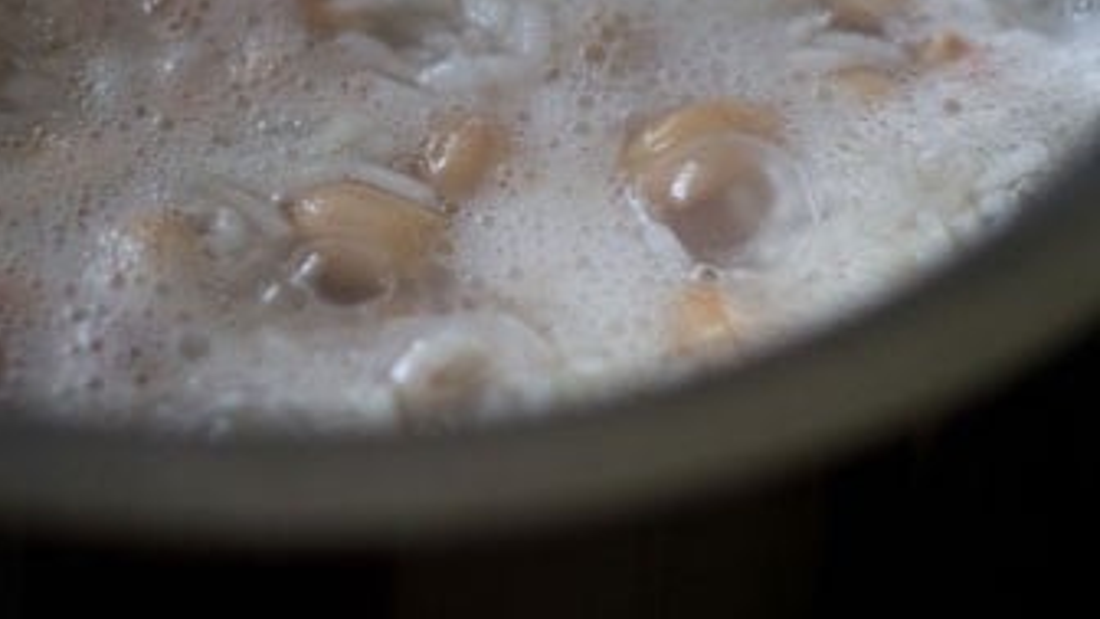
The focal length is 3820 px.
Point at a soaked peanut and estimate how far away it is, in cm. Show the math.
Position in the image: (692, 129)
Edge pixels: (623, 149), (770, 109)
Size in pixels = √((770 - 623)² + (149 - 109)²) = 152 px
Physical size ≈ 1.6 cm
Depth = focal length × physical size / size in pixels = 3820 × 1.6 / 152 = 40.2 cm
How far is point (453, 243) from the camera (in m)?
0.391
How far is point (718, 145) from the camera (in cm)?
39.9
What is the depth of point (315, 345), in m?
0.378
